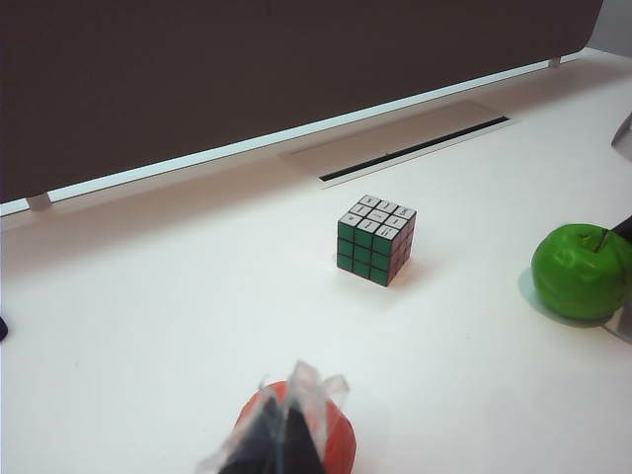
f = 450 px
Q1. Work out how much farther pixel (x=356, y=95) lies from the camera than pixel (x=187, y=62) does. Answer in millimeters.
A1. 171

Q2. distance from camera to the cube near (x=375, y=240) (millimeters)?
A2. 407

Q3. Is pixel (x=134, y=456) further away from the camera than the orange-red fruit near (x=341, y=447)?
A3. yes

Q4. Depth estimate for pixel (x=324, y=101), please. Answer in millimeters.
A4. 674

